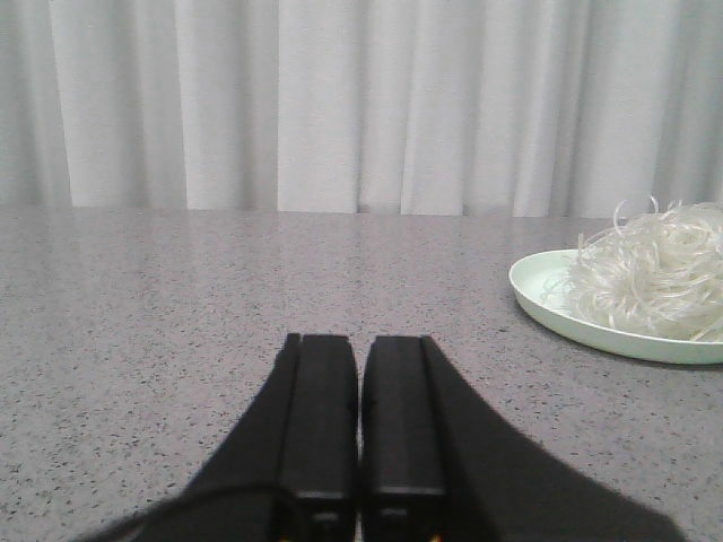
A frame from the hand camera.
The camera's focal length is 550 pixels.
**Question:** Which is the far one, point x=635, y=443 or point x=550, y=47?
**Answer:** point x=550, y=47

**Question:** what is distance between point x=624, y=71 and point x=210, y=70
Answer in mm.
**Answer:** 494 mm

**Question:** Estimate depth: point x=624, y=71. Answer in mm.
**Answer:** 666 mm

**Question:** For this image, determine the depth of point x=8, y=464. Answer in mm.
**Answer:** 251 mm

**Question:** Which has the lower depth value, point x=210, y=70 or point x=673, y=349?
**Answer:** point x=673, y=349

**Question:** need distance point x=8, y=464 to point x=550, y=47
Answer in mm.
**Answer:** 635 mm

**Question:** Can you tell how far point x=18, y=127 is from the camera? Answer in mm.
**Answer:** 700 mm

